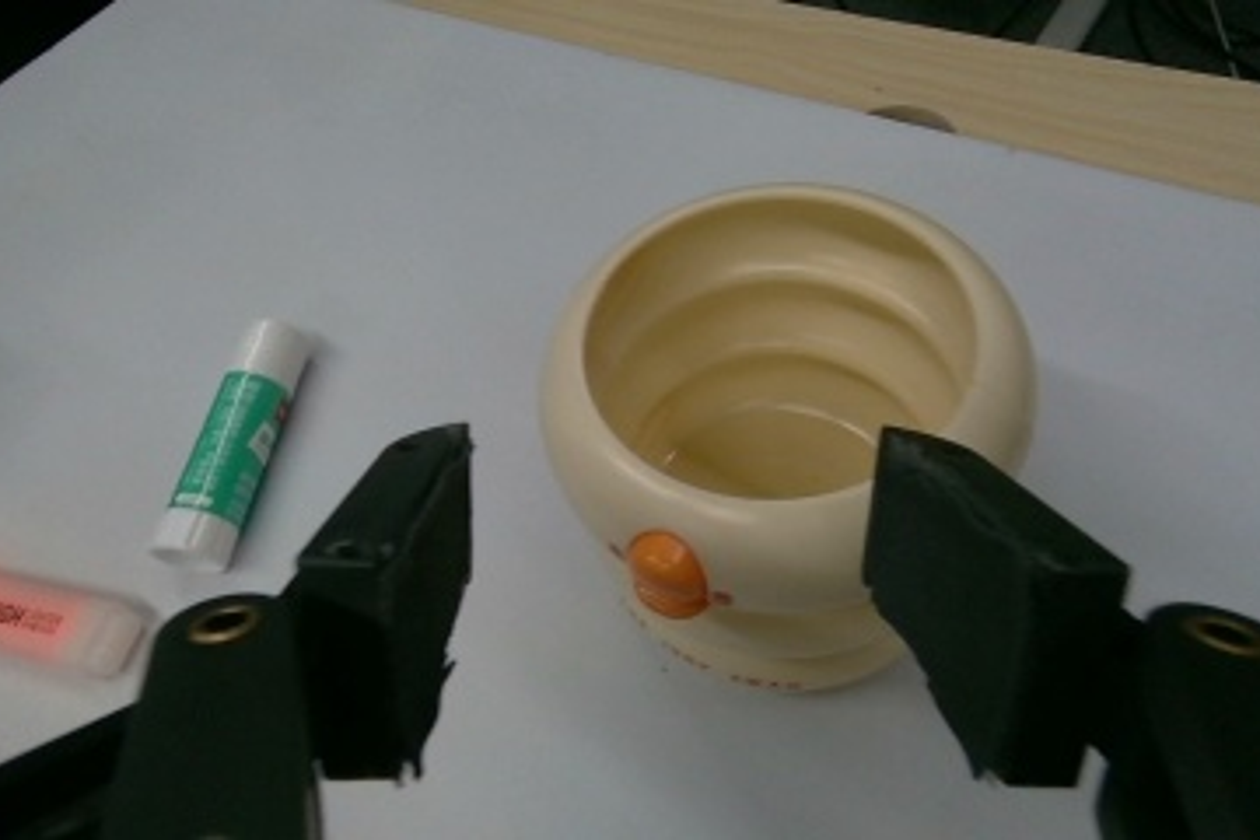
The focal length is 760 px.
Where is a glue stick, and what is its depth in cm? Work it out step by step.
Position in the image: (211, 502)
Endpoints: (185, 565), (285, 326)
Size in the image = sqrt((285 - 185)**2 + (565 - 326)**2) = 259 px
Real size ~ 9.6 cm
Depth = focal length * real size / size in the image = 760 * 9.6 / 259 = 28.2 cm
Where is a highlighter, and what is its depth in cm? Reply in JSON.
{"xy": [68, 628], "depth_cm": 25.2}
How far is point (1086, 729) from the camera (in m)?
0.07
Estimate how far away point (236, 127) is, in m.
0.42
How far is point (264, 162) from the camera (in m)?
0.40
